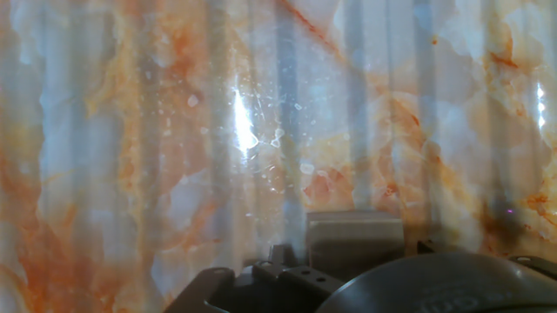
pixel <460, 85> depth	10.1 inches
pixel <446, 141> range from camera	10.0 inches
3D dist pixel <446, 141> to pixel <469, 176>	1.1 inches
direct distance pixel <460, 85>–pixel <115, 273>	9.9 inches
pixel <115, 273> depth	9.9 inches
